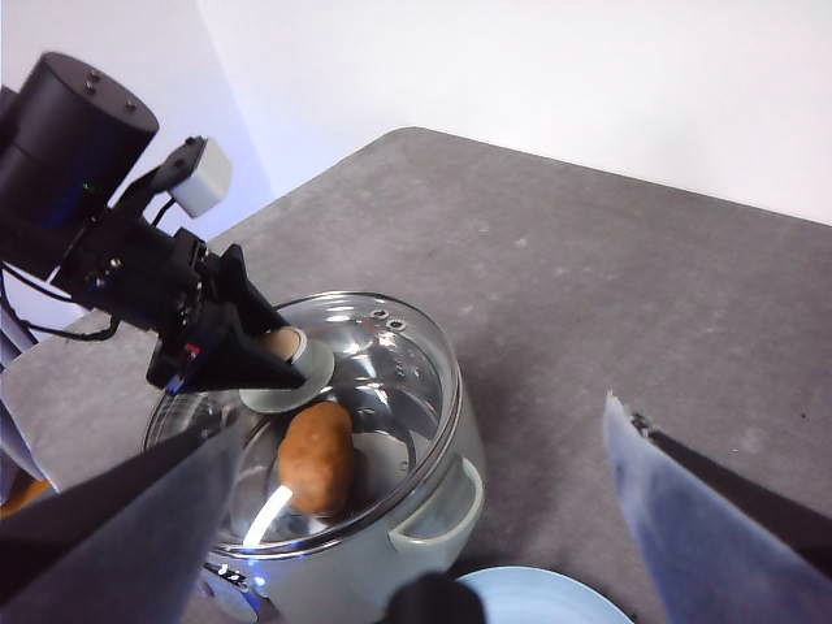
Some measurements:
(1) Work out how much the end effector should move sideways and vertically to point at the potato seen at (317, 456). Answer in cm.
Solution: 8.2 centimeters to the left, 19.3 centimeters down.
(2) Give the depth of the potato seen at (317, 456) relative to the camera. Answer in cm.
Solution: 44.5 centimeters.
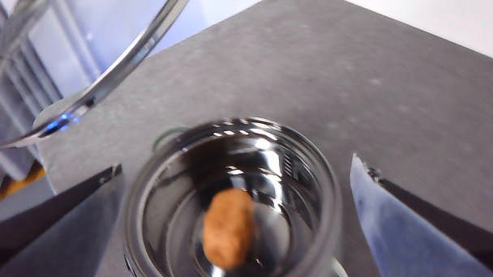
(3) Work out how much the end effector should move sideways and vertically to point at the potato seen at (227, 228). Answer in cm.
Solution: 1.3 centimeters to the left, 20.6 centimeters down.
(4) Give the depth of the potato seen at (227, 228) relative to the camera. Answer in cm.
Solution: 40.8 centimeters.
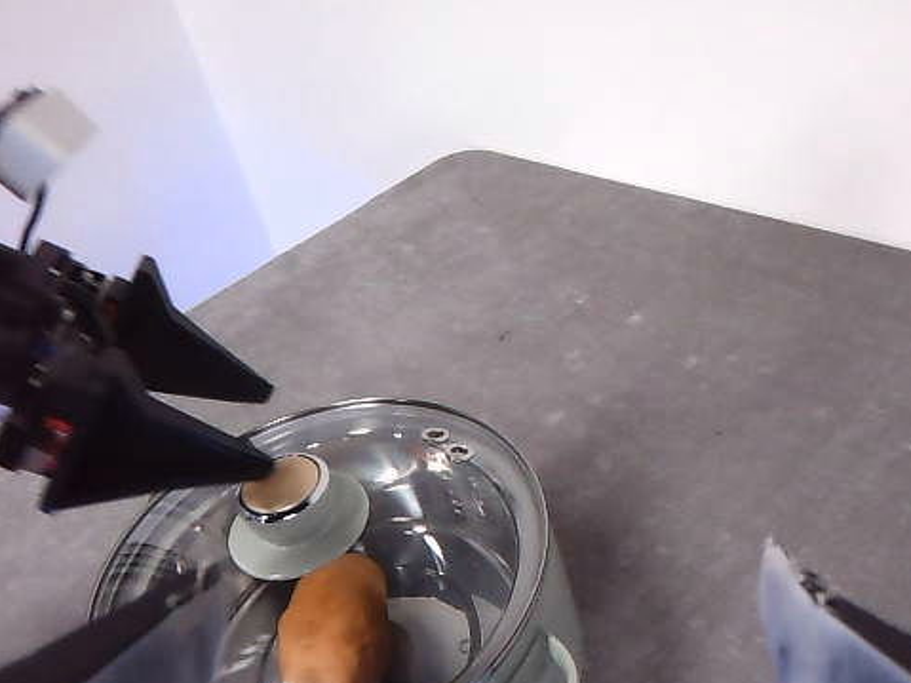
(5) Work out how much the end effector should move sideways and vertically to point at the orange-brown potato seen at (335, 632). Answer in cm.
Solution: 8.4 centimeters to the left, 19.2 centimeters down.
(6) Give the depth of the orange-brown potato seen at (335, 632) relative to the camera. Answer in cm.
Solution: 44.6 centimeters.
